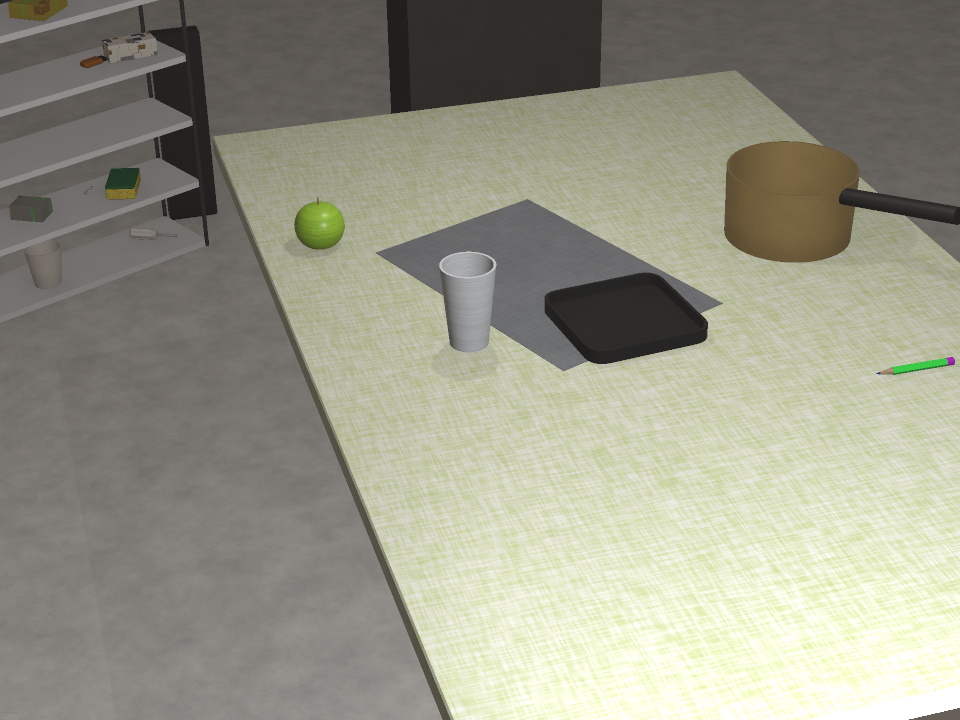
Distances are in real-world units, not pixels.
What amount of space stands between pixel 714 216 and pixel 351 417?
67.0cm

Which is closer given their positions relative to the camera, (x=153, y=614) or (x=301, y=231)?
(x=301, y=231)

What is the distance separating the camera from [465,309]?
1.98 m

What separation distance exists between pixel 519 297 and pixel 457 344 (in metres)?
0.15

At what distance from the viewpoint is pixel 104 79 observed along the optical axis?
10.731 feet

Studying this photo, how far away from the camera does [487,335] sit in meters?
2.02

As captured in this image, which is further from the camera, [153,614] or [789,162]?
[153,614]

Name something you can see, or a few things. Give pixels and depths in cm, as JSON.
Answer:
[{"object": "pencil", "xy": [919, 366], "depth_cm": 196.3}, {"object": "cup", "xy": [468, 298], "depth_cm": 197.2}]

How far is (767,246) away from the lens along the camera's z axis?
219.7cm

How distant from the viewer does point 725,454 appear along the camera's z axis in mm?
1828

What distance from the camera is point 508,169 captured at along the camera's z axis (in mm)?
2455

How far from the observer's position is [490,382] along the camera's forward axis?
1959 mm

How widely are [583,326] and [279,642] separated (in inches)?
29.72

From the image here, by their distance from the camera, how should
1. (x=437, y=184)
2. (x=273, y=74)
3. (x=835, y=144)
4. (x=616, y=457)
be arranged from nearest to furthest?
(x=616, y=457)
(x=437, y=184)
(x=835, y=144)
(x=273, y=74)

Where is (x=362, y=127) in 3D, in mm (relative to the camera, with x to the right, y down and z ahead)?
(-177, -350, 2591)

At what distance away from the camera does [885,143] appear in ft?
13.10

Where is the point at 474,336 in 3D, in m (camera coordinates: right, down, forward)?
(-0.006, -0.027, 2.005)

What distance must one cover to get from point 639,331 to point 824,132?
215.9cm
